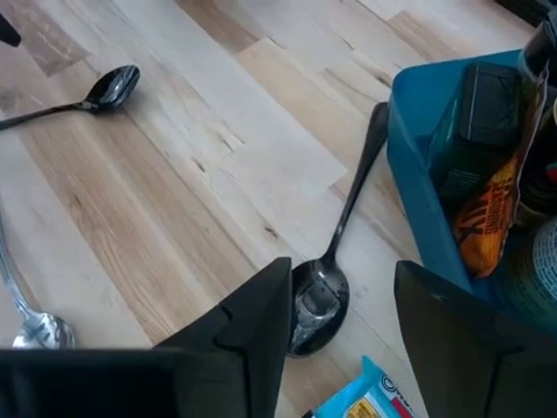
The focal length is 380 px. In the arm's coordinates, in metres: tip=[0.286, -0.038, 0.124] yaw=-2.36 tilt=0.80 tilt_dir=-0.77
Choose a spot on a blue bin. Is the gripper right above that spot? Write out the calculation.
Blue bin: pixel (426, 94)
Where the gripper would land: (333, 331)
Error right in the image ≈ 0.064 m
Error up in the image ≈ 0.147 m
Image right, in the arm's axes = (cos(yaw), sin(yaw)) = (cos(-2.36), sin(-2.36)) = (-0.710, -0.704)
Image up, in the arm's axes = (-sin(yaw), cos(yaw)) = (0.704, -0.710)
Move = error right × image right + error up × image up = 0.064 × (-0.710, -0.704) + 0.147 × (0.704, -0.710) = (0.058, -0.149) m
Target = tip + move = (0.286, -0.038) + (0.058, -0.149) = (0.344, -0.187) m
Distance to move = √(0.058² + (-0.149)²) = 0.160 m
Lined up (within 0.02 m)? 0.160 ≥ 0.02, so no
